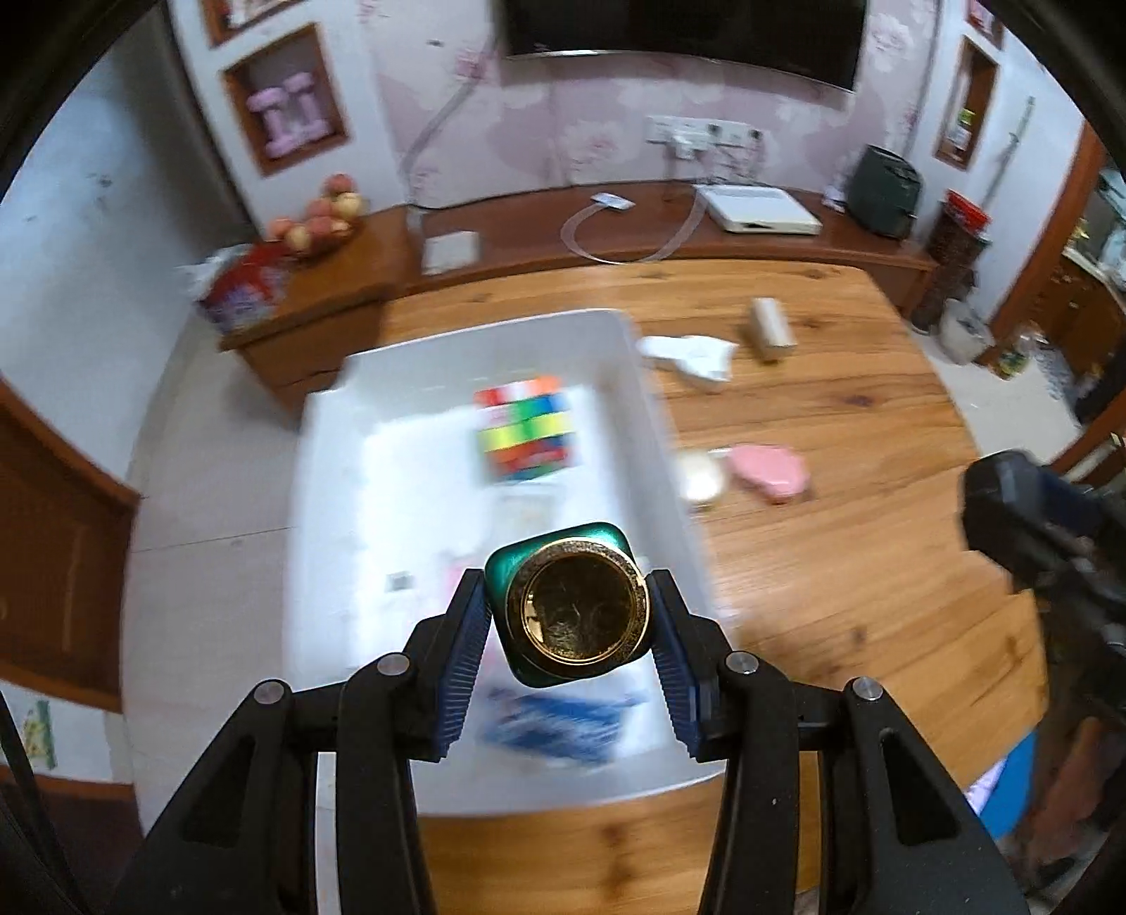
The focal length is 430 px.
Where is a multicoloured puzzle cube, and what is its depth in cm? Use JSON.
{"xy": [525, 430], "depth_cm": 29.5}
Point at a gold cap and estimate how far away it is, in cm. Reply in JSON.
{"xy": [572, 606], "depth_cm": 9.7}
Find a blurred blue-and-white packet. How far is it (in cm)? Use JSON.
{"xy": [564, 726], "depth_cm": 21.2}
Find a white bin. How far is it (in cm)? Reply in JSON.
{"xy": [324, 451], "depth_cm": 28.5}
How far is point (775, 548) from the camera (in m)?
0.300
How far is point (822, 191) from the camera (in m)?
1.131
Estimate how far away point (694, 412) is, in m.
0.362
